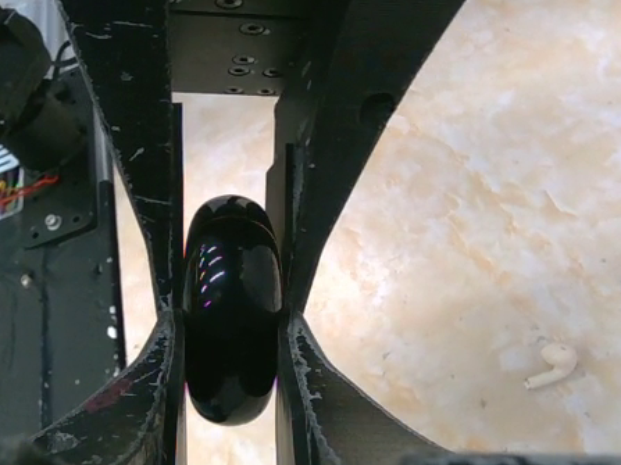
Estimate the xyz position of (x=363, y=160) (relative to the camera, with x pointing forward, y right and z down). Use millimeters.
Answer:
(138, 12, -16)

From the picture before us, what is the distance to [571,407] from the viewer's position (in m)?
0.335

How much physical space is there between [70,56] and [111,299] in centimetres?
29.3

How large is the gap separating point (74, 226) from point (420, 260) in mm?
280

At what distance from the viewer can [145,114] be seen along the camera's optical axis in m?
0.121

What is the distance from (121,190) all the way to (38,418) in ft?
0.639

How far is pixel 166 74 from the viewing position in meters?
0.115

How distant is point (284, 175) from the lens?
0.498 feet

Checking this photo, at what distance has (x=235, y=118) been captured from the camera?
0.504 meters

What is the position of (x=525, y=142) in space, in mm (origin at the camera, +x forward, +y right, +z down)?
(420, 144, -61)

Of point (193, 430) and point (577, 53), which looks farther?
point (577, 53)

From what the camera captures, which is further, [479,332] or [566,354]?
[479,332]

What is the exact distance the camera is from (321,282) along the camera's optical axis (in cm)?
41.0

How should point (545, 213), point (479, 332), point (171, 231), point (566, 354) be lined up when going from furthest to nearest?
1. point (545, 213)
2. point (479, 332)
3. point (566, 354)
4. point (171, 231)

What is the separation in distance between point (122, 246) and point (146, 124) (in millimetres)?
369

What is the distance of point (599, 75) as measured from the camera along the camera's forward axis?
1.410 ft

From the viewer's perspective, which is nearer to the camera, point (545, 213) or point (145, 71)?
point (145, 71)

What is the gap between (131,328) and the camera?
43.2 cm

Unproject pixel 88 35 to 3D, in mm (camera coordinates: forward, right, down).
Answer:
(106, -40, -36)

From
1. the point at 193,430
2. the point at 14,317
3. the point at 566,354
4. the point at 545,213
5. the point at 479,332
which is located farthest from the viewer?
the point at 14,317

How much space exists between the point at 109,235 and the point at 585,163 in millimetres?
351

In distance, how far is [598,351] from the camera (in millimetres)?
345

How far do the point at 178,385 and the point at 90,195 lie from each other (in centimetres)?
43.7
